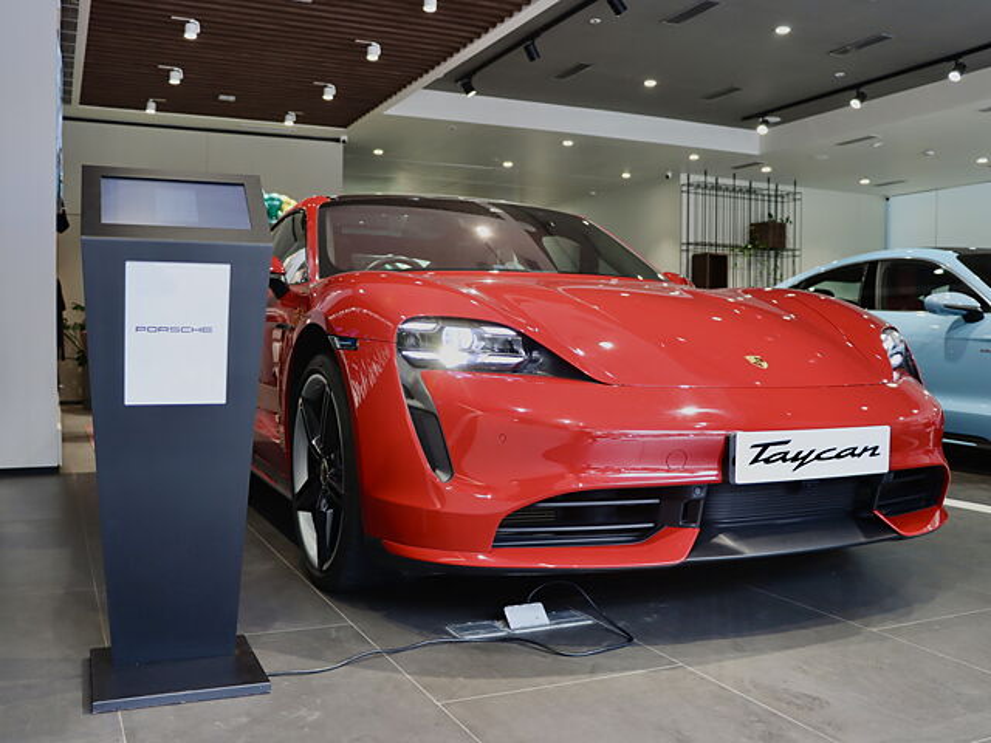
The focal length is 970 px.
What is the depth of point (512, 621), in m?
2.348
